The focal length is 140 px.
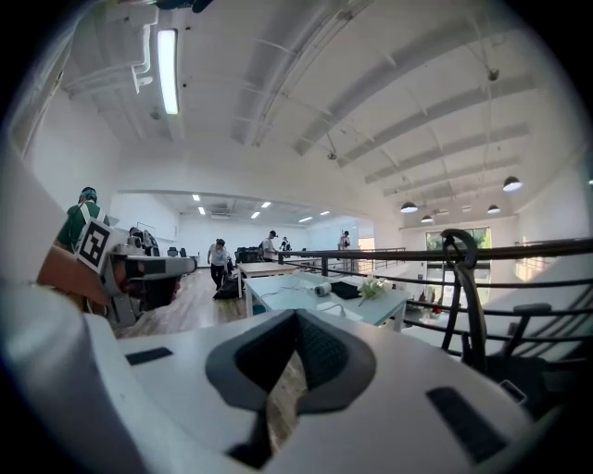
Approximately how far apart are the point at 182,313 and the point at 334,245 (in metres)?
4.835

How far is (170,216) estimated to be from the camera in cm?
456.8

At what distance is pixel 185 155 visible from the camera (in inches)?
83.04

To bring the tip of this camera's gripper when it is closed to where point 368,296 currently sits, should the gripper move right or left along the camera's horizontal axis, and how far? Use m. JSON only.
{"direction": "right", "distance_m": 0.427}

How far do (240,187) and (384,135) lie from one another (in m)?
3.563

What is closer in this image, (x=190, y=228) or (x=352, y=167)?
(x=352, y=167)

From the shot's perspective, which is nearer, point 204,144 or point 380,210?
point 204,144

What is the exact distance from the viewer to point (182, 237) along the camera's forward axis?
5103 mm

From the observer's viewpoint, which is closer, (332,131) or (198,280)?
(332,131)

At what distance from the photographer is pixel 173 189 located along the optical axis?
202.7cm

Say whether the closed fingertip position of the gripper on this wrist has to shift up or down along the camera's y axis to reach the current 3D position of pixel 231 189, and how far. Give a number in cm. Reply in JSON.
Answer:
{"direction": "up", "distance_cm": 102.6}

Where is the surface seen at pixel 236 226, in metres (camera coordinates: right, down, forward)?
(-2.652, -0.519, 5.796)

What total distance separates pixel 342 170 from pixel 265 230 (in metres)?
3.808

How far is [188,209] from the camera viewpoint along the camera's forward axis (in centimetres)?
519.8

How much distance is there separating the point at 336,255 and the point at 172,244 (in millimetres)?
6692

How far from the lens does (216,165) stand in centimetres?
240.7

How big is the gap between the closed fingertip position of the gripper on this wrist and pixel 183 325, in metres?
2.344

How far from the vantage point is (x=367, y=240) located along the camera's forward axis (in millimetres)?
5200

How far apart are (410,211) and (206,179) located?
5.250 m

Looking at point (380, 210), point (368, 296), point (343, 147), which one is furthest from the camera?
point (380, 210)

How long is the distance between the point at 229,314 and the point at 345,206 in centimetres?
396.9

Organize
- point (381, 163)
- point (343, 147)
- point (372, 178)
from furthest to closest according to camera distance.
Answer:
point (372, 178), point (381, 163), point (343, 147)

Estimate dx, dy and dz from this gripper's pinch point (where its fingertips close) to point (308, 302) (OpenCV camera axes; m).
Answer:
(0.067, 0.314, 0.651)

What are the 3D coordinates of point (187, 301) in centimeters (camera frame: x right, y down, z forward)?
(-221.2, 127.1, 224.8)

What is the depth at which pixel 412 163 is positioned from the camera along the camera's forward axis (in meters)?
3.166

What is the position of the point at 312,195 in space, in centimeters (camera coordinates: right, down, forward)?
(38.7, -109.1, 348.8)

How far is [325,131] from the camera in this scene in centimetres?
247.4
